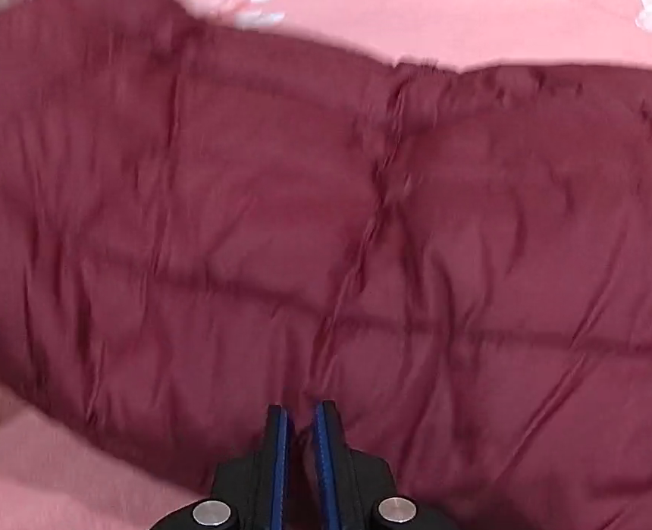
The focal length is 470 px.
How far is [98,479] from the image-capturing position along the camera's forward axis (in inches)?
6.06

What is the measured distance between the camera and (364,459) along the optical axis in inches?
3.53

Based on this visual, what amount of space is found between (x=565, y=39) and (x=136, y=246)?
1.440ft

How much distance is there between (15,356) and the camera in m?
0.122

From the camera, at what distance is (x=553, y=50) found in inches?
14.40

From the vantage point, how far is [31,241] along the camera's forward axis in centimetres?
13.4

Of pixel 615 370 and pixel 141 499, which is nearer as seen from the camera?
pixel 615 370

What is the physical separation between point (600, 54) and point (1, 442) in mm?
526

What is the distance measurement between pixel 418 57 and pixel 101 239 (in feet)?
1.161

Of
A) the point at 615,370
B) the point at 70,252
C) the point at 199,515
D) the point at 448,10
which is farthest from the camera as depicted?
the point at 448,10

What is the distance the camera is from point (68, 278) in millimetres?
133

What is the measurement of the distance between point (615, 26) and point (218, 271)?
0.515 m

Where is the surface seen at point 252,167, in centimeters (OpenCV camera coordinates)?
(-2.6, -3.5, 16.6)

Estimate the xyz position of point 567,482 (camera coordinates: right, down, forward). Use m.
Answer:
(0.062, 0.053, 0.097)

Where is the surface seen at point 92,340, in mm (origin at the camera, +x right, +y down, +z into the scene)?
(-70, 22, 126)

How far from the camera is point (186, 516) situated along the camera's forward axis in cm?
6.7

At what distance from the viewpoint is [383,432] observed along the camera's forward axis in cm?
11.2

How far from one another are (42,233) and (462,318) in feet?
0.441

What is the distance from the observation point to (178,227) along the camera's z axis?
0.481ft

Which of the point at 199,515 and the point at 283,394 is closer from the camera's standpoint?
the point at 199,515

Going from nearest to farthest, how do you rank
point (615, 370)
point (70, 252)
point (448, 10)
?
1. point (615, 370)
2. point (70, 252)
3. point (448, 10)

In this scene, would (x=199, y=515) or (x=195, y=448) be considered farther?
(x=195, y=448)

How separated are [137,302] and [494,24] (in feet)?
1.523
